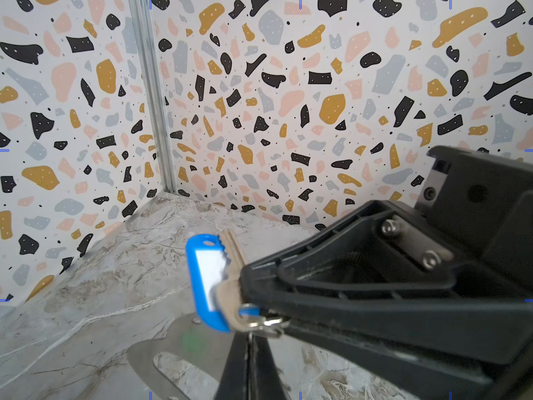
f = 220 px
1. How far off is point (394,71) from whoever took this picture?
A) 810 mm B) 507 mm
B
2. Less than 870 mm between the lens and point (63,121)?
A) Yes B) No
A
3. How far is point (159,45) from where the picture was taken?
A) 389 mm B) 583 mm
B
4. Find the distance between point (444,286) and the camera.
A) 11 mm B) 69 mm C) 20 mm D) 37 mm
B
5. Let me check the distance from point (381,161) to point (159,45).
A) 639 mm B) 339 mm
A
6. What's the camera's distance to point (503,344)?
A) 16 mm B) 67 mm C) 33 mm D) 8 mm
B
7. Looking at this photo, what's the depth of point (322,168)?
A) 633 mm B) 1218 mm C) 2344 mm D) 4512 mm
A
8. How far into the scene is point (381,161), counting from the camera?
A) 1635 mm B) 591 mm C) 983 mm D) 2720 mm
B
